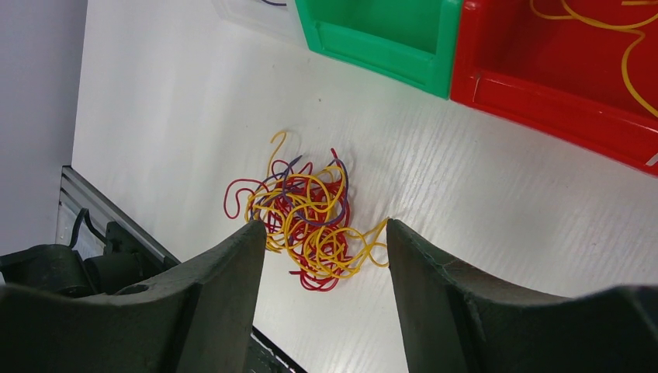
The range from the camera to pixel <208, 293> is 8.0 centimeters.
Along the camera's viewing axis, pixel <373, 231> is 28.0 centimeters out.
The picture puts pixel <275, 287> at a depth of 34.6 centimeters.
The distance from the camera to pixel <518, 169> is 21.9 centimeters.
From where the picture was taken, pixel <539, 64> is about 20.6 centimeters away.
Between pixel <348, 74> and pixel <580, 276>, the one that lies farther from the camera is pixel <348, 74>.
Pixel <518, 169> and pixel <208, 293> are 21.1 centimeters apart.
